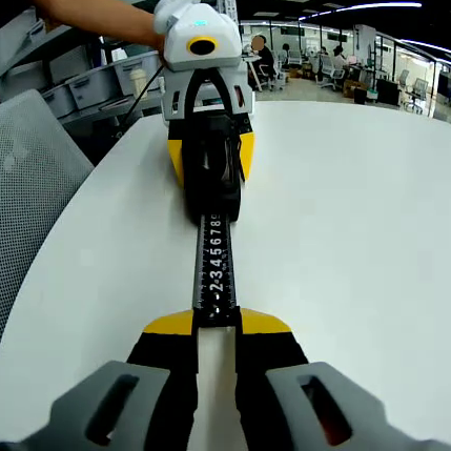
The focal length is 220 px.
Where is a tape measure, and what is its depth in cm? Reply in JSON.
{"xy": [213, 303], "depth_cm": 12.5}
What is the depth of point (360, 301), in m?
0.121
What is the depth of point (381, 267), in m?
0.137
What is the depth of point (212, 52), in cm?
16.3
